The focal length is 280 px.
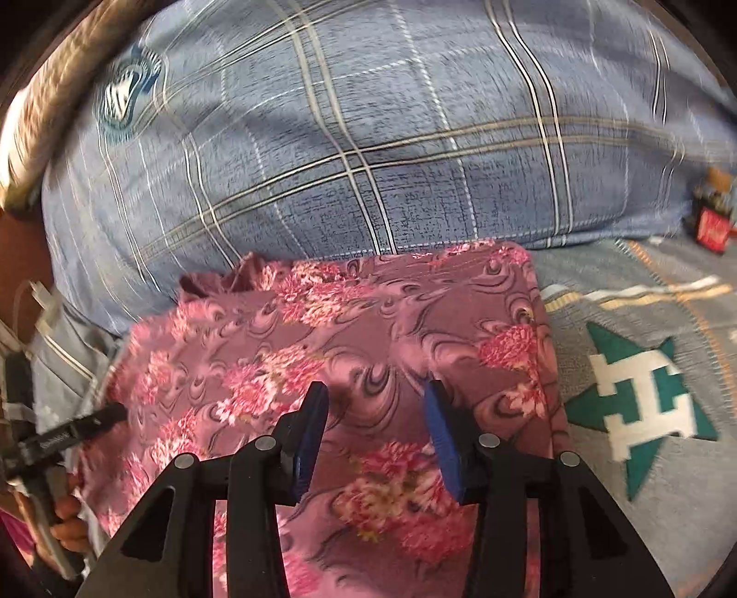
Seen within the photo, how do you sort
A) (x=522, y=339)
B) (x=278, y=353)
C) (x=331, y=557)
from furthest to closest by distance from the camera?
(x=278, y=353), (x=522, y=339), (x=331, y=557)

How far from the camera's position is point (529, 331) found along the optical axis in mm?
118

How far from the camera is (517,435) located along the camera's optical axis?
89 millimetres

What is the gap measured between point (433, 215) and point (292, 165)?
12.2 centimetres

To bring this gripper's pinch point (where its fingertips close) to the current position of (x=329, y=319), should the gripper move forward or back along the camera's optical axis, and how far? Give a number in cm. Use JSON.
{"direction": "forward", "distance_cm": 3.7}

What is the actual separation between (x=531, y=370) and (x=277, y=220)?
0.229 metres

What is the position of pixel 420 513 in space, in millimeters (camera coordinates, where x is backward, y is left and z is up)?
(-81, -17, -70)

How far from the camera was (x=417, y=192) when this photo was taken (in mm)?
202

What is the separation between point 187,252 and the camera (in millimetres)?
267

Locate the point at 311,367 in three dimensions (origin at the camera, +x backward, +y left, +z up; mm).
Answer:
(-143, 32, -27)

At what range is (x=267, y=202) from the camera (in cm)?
22.7

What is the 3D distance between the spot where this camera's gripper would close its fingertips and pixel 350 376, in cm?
1.4

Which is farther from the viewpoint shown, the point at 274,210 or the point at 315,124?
the point at 274,210

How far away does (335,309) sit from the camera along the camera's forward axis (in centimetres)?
17.1

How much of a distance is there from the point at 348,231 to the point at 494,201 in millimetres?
123

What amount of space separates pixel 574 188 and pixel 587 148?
0.038m

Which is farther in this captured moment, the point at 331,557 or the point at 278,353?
the point at 278,353

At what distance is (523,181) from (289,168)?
7.34 inches

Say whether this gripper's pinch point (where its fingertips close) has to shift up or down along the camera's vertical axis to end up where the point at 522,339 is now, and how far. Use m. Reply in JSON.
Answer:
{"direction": "up", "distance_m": 0.025}

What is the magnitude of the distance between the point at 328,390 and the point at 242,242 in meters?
0.203

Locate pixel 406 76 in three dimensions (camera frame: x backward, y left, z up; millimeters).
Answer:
(-151, -25, 173)

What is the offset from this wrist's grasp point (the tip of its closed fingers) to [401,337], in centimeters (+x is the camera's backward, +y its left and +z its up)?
(-0.9, -1.3, 2.5)

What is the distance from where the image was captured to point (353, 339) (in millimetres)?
148

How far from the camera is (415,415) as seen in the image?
0.110 metres

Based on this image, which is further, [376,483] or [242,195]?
[242,195]

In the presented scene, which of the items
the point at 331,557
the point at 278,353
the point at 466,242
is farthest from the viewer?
the point at 466,242

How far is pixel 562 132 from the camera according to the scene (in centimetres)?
14.6
